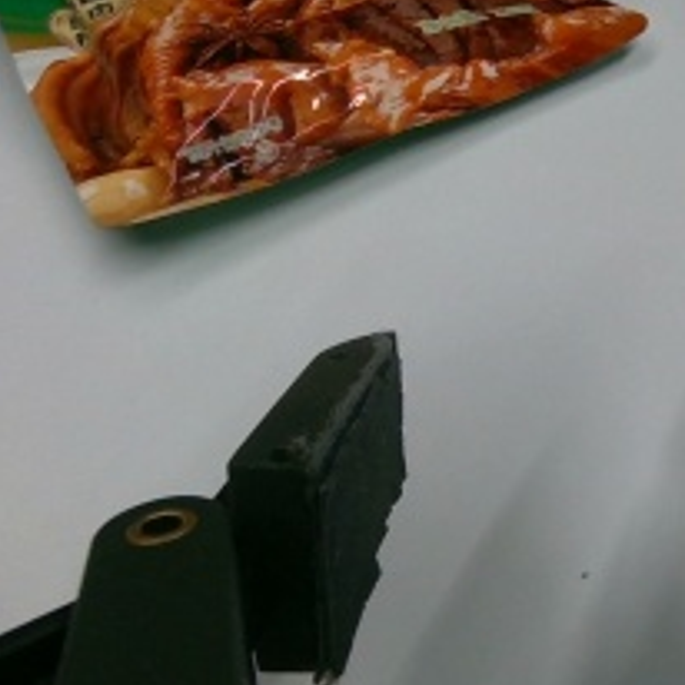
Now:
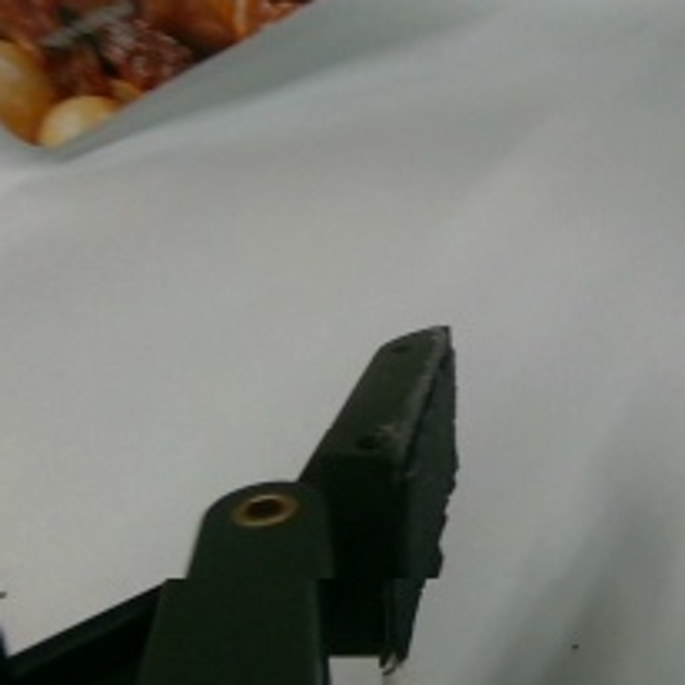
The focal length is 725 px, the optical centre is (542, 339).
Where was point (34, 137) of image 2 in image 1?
moved
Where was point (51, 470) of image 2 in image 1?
[5, 430]
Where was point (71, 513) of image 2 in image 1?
[30, 474]
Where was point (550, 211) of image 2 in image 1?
[533, 133]
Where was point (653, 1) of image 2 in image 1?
out of view
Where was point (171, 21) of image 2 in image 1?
moved
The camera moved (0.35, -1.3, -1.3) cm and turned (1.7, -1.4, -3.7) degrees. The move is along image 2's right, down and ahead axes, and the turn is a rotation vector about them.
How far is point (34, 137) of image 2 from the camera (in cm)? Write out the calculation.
Match in image 1: it moved, so can't triangulate
Depth ≈ 22.1 cm
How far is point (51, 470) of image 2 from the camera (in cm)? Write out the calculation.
Match in image 1: (5, 430)
Lens distortion: small
Without the rotation = (5, 430) rotated by (-1.7, 1.4, 3.7) degrees = (25, 416)
Parallax in y = 416 − 470 = -54 px
Pixels from centre = 416 − 339 = 77 px
Depth = (focal length × move down − pixels from centre × move ahead) ÷ parallax = (725 × (-1.3) − 77 × (-1.3)) ÷ (-54) = (-942.5 − (-100.1)) ÷ (-54) = -842.4 ÷ (-54) = 15.6 cm
